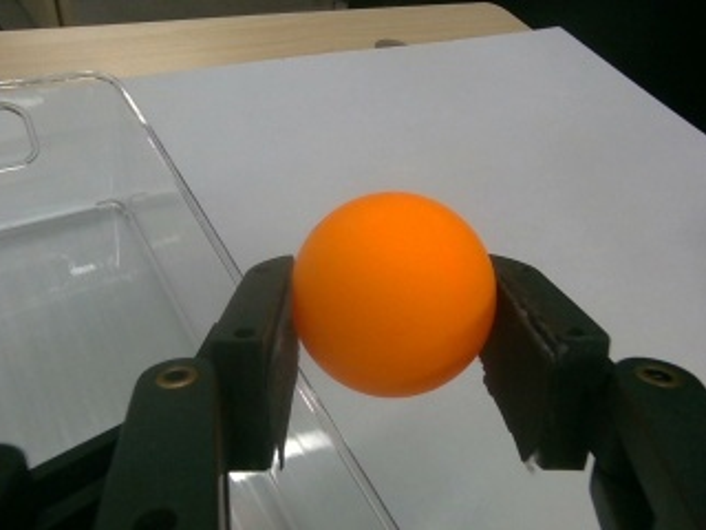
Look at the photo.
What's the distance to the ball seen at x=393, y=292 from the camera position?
7 centimeters
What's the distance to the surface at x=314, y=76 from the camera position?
38 centimeters
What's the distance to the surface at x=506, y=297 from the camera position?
8 centimeters
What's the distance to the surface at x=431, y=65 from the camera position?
45 centimeters
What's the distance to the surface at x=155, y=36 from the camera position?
39 centimeters
